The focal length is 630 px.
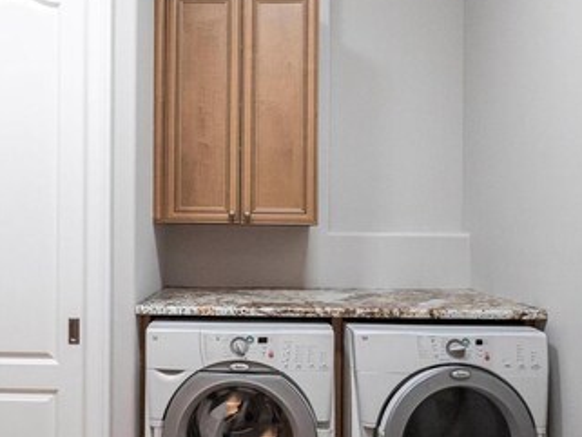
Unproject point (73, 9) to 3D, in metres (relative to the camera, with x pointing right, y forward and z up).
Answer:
(-0.78, 2.21, 0.75)

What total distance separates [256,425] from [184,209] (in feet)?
3.00

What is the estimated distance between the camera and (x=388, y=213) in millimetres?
3014

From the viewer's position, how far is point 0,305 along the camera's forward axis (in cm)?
216

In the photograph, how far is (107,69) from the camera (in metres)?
2.17

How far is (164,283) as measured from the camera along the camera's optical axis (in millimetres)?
2855

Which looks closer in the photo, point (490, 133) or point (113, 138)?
point (113, 138)

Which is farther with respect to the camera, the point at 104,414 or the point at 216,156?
the point at 216,156

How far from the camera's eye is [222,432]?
6.95ft

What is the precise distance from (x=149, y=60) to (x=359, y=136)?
3.52ft

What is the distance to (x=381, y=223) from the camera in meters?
3.01

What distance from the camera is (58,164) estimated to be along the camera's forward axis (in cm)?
219

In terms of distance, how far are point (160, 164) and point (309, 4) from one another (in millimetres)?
869

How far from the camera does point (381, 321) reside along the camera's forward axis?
2.30m

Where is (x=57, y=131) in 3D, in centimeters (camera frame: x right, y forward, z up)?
(-84, 220, 31)

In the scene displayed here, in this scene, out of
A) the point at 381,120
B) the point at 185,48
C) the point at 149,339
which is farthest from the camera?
the point at 381,120

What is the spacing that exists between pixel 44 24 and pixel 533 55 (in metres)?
1.76

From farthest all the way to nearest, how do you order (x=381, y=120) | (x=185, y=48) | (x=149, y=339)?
(x=381, y=120)
(x=185, y=48)
(x=149, y=339)

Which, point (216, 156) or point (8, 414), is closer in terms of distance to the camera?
point (8, 414)

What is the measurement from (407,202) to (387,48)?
0.72 m

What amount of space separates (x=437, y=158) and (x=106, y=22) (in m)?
1.64

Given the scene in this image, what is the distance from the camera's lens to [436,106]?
120 inches

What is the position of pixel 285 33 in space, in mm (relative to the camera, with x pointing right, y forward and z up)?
(-29, 2567, 741)
